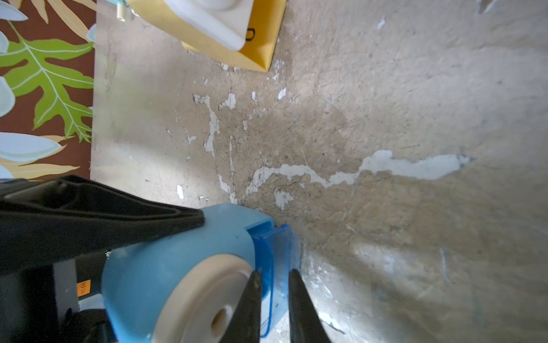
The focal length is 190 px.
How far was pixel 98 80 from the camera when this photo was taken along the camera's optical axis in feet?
1.465

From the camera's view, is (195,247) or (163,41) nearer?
(195,247)

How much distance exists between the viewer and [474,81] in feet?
0.259

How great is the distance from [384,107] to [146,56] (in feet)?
1.073

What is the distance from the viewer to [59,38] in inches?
17.99

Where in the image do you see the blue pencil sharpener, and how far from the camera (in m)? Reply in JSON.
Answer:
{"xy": [177, 260], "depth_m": 0.085}

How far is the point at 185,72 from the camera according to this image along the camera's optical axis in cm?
21.5

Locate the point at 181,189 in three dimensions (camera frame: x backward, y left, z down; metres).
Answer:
(-0.221, 0.105, 0.020)

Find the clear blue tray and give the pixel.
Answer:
(278,246)

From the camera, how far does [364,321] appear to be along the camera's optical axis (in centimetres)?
10.5

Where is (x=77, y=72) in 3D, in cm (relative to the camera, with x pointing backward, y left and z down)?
(-48.7, 49.6, -23.3)

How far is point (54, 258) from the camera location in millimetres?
75

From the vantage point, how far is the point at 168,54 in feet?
0.784

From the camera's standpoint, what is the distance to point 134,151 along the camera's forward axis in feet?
1.017

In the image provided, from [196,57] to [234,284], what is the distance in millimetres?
206

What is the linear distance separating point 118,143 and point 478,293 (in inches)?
18.82

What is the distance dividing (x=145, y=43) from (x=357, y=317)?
1.268ft

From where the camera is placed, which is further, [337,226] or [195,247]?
[337,226]

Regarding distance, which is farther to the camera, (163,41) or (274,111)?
(163,41)
